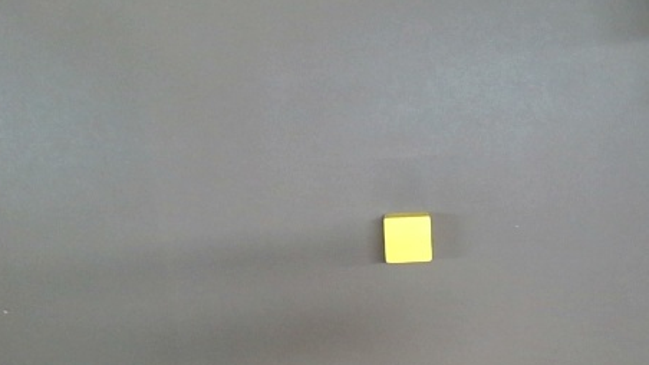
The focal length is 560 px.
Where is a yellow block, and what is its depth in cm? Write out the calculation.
Location: (408, 232)
Opposite edges: (407, 213), (407, 262)
Size in the image = 262 - 213 = 49 px
True size ~ 5.3 cm
Distance = focal length * true size / size in the image = 560 * 5.3 / 49 = 60.6 cm
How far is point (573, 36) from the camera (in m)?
0.614
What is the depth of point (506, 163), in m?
0.638
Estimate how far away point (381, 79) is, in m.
0.623
